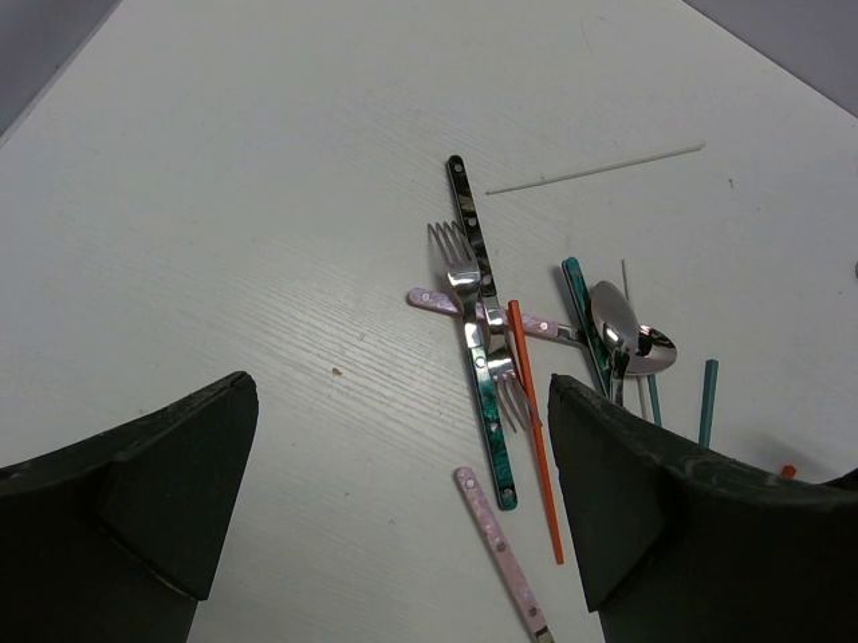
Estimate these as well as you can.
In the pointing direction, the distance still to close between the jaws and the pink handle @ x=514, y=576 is one centimetre.
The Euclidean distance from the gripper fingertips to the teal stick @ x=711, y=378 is thirty-seven centimetres.
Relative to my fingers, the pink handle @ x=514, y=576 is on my right.
